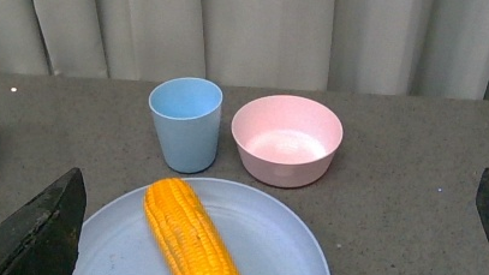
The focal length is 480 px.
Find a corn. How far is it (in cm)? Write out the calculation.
Pixel: (196, 253)
Endpoints: (172, 274), (225, 248)
Apparent size = √((225 − 172)² + (274 − 248)²) = 59 px
Physical size ≈ 4.6 cm
Depth = focal length × physical size ÷ apparent size = 480 × 4.6 ÷ 59 = 37.4 cm
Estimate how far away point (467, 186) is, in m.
0.504
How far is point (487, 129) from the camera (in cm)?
59.1
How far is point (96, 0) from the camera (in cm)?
65.1
